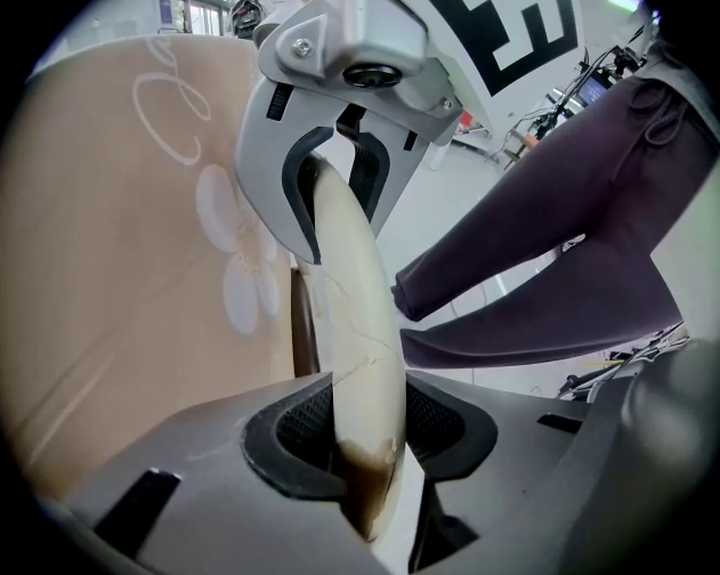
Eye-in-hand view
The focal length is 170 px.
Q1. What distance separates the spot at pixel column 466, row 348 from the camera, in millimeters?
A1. I'd estimate 400 mm.

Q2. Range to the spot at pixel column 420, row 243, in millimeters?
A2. About 1025 mm from the camera.

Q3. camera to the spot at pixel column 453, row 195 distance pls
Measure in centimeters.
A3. Estimated at 126.9 cm.

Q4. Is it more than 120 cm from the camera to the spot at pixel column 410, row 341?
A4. no

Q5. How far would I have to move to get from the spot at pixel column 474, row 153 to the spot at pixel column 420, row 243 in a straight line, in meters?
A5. Approximately 2.159 m.

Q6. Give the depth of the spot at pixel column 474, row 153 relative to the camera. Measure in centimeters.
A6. Its depth is about 178.2 cm.

